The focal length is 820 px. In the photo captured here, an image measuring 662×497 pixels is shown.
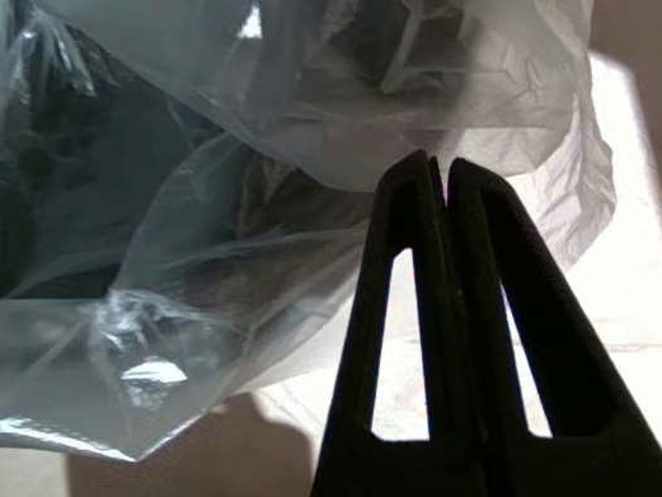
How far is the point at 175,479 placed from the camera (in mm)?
611

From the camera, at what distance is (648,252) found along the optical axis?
46.6cm

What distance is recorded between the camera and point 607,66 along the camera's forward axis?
41.9 cm

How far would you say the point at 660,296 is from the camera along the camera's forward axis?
47.9 cm

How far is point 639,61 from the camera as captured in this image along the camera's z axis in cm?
41.5

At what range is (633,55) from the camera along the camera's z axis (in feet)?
1.358
